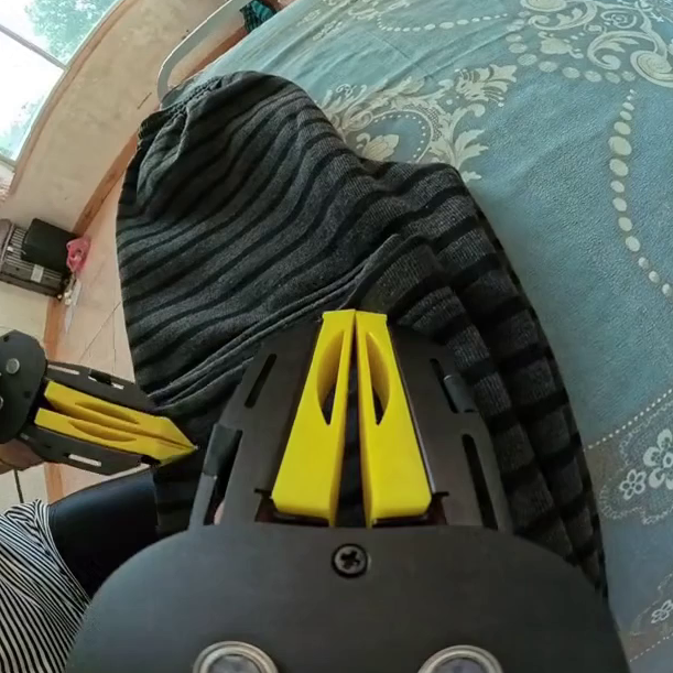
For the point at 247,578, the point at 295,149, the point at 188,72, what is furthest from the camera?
the point at 188,72

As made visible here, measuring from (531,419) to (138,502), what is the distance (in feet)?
1.40

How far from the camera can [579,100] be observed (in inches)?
6.24

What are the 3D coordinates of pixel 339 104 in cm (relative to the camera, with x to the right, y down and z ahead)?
(0.1, -25.8, 28.5)

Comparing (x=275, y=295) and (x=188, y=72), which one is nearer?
(x=275, y=295)

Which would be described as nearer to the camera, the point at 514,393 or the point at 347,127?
the point at 514,393

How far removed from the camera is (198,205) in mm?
317

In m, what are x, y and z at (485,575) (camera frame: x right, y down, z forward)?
(0.026, 0.043, 0.041)

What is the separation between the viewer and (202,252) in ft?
0.99

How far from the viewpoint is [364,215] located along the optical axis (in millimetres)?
187

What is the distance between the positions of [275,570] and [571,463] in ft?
0.48

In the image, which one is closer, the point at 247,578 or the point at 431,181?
the point at 247,578

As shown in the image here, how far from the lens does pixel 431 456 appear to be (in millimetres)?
68

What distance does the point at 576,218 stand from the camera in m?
0.16

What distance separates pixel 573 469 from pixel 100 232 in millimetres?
3436

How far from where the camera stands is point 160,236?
331 mm

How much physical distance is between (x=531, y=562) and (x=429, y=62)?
0.39 meters

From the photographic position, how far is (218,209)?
1.008 ft

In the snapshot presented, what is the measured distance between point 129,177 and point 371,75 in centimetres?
36.4

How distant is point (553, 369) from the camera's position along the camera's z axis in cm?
14.4

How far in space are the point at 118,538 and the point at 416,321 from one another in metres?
0.42

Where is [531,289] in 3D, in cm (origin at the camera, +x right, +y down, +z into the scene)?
(12.4, -2.9, 17.1)

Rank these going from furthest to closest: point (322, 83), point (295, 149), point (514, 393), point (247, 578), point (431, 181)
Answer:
point (322, 83)
point (295, 149)
point (431, 181)
point (514, 393)
point (247, 578)
